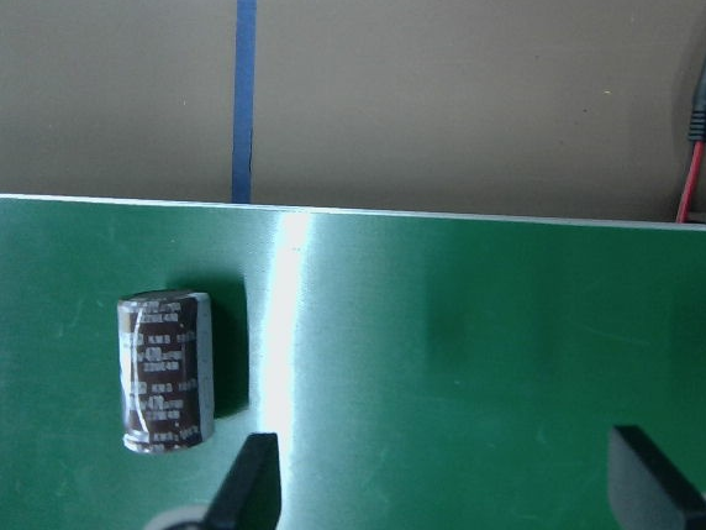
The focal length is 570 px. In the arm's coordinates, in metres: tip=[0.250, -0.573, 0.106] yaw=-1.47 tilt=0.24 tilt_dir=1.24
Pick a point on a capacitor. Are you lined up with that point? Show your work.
Capacitor: at (163, 325)
Spot straight below the gripper: (460, 398)
Gap right in the picture ≈ -0.102 m
Gap up in the picture ≈ 0.028 m
Picture right, in the arm's axes = (cos(yaw), sin(yaw)) = (cos(-1.47), sin(-1.47)) = (0.101, -0.995)
Picture up, in the arm's axes = (-sin(yaw), cos(yaw)) = (0.995, 0.101)
Move = gap right × picture right + gap up × picture up = -0.102 × (0.101, -0.995) + 0.028 × (0.995, 0.101) = (0.018, 0.104) m
Goal = tip + move = (0.250, -0.573) + (0.018, 0.104) = (0.268, -0.469) m
Length of the move = √(0.018² + 0.104²) = 0.106 m
Lined up (within 0.02 m)? 0.106 ≥ 0.02, so no
